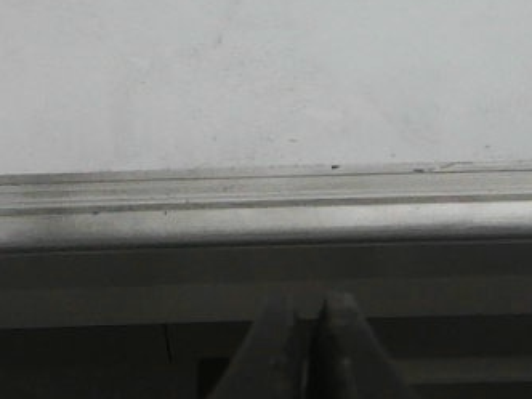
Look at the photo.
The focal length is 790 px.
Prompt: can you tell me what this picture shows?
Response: it's a close view of a pale, slightly marked surface with a metallic edge, above a dark area where the blurry dark tips of what looks like a gripper poke in from the bottom.

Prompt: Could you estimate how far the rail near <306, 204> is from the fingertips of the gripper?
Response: My estimate: 89 mm.

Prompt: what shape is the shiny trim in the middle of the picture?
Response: it's a long, straight, narrow band.

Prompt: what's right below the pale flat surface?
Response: a metallic-looking strip runs along just below it.

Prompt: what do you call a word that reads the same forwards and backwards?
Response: it's called a palindrome.

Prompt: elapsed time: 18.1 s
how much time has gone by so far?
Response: 18.1 seconds

